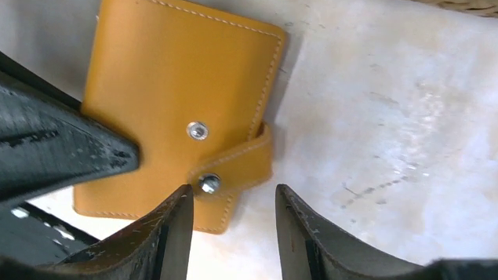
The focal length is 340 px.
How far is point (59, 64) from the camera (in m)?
0.180
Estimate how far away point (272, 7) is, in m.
0.149
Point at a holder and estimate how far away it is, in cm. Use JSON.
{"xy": [178, 87], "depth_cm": 14.1}
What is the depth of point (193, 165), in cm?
15.6
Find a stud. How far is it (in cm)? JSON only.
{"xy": [198, 130], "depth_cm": 14.9}
